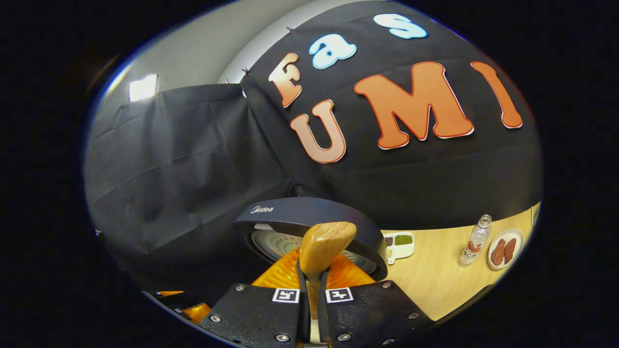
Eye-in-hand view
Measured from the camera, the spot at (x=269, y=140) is 93.3 centimeters away.
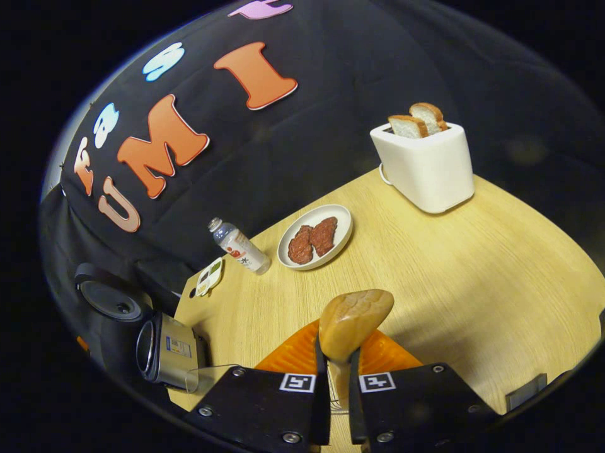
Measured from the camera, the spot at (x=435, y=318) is 18.6 centimeters away.
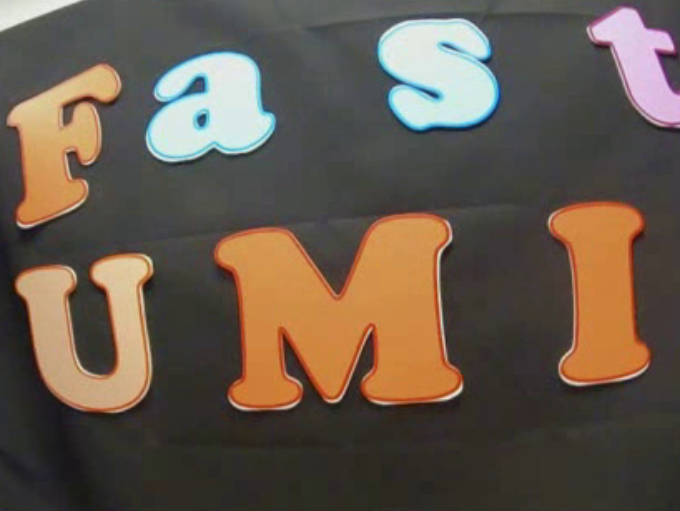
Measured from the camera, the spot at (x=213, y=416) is 82.4 centimeters away.
